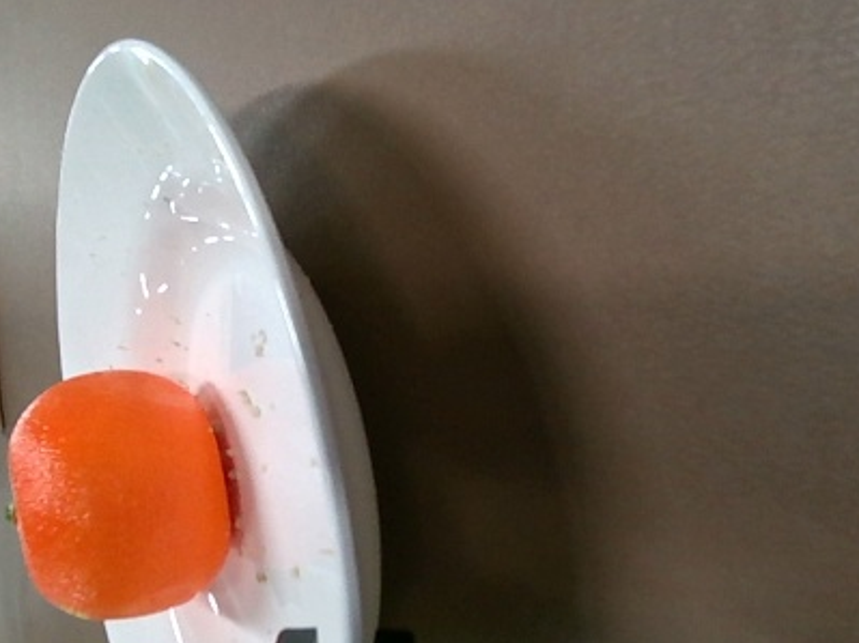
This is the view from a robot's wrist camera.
Vertical direction in the photo, the orange at (119, 493) to the plate at (136, 183): up.
The direction the plate at (136, 183) must move sideways to be horizontally centred in the image is right.
